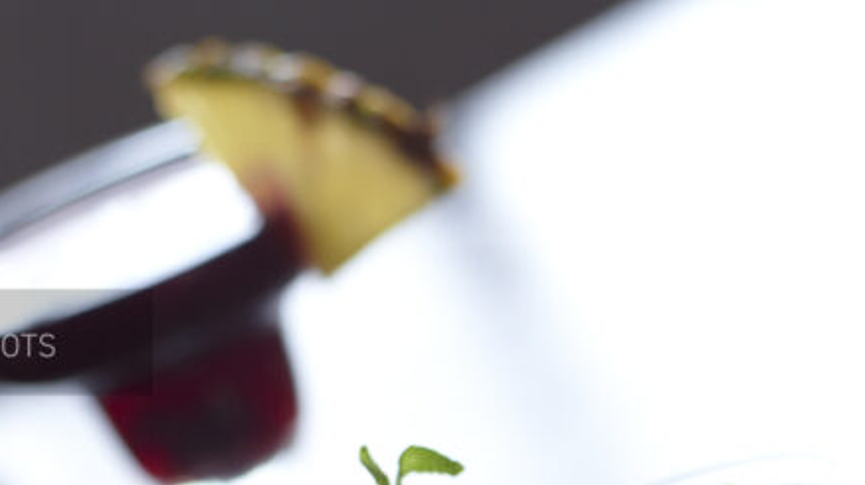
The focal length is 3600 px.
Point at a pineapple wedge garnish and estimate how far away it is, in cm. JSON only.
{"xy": [305, 139], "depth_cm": 83.8}
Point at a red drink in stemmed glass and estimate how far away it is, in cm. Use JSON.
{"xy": [179, 410], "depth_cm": 86.3}
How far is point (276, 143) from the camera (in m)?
0.842
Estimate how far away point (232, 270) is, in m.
0.841
